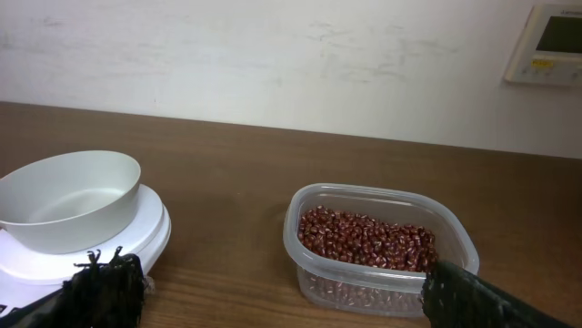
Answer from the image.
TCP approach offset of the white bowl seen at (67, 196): 19.8 centimetres
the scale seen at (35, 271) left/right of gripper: Left
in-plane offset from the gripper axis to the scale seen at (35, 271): Left 21.4 centimetres and down 11.4 centimetres
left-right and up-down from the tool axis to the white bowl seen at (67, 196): Left 23.9 centimetres and down 9.1 centimetres
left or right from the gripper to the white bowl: Left
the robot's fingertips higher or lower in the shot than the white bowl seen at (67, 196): Lower
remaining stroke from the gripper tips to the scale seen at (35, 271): 11.3 centimetres
